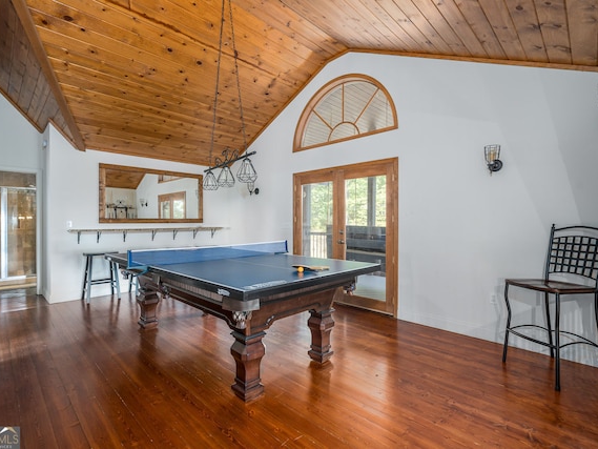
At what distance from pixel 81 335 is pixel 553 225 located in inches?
188

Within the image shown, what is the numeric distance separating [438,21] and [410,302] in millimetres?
2955

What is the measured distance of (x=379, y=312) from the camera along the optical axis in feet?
14.0

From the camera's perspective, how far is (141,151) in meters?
5.43

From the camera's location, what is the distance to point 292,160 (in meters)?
5.38

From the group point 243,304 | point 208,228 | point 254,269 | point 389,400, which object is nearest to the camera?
point 243,304

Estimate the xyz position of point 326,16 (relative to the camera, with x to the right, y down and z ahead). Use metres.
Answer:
(0.29, -2.27, 3.47)

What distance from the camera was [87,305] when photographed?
14.8 feet

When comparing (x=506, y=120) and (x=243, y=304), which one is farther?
(x=506, y=120)

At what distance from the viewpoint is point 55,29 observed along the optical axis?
3082 millimetres

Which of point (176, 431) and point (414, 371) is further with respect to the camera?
point (414, 371)

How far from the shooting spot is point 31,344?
3101 millimetres

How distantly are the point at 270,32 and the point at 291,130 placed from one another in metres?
1.63

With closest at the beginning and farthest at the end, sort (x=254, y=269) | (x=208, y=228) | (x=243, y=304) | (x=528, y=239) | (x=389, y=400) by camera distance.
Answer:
(x=243, y=304) → (x=389, y=400) → (x=254, y=269) → (x=528, y=239) → (x=208, y=228)

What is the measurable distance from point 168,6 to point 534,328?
4.85 m

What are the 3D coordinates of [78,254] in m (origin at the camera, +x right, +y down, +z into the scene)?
(-3.46, 0.48, 4.86)

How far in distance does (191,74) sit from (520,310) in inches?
184

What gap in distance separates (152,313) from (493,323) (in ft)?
12.1

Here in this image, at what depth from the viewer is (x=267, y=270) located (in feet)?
8.51

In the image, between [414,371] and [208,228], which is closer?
[414,371]

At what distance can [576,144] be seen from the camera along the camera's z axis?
2.85 metres

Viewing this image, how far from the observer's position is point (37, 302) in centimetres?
468

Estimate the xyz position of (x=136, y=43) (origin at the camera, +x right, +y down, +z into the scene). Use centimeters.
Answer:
(-183, -203, 351)
